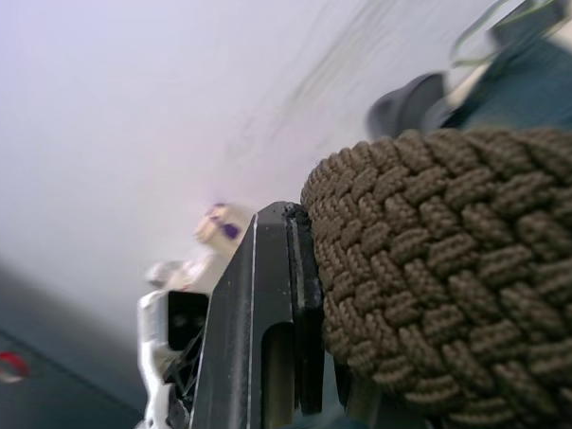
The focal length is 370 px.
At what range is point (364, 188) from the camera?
0.06 meters

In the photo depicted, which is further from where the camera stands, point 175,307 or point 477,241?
point 175,307

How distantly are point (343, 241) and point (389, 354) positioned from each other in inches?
0.76

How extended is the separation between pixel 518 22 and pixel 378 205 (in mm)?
559

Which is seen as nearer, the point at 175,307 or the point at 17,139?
the point at 175,307

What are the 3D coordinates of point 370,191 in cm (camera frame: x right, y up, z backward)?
(1.4, 0.4, -6.3)

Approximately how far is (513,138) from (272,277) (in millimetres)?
45

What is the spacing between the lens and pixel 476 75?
51.9cm

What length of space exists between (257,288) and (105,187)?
33.69 inches

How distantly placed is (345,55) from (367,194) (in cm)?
64.8

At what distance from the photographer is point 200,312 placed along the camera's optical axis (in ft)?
0.83

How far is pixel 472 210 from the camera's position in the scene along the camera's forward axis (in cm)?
5.7

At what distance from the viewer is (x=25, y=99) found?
2.505 feet

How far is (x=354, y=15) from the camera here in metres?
0.61

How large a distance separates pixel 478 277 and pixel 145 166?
2.659 ft

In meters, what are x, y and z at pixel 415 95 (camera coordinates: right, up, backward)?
(0.176, 0.163, -0.498)

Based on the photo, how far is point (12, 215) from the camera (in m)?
0.88

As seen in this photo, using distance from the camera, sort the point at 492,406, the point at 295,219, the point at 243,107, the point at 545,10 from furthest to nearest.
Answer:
the point at 243,107 → the point at 545,10 → the point at 295,219 → the point at 492,406

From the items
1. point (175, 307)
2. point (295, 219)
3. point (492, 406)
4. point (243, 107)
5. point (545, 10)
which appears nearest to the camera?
point (492, 406)

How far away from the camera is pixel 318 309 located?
6.2 cm

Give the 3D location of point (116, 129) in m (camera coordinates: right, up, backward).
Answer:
(-0.355, 0.178, -0.765)

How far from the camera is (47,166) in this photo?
81.3 centimetres

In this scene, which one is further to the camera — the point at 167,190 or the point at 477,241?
the point at 167,190
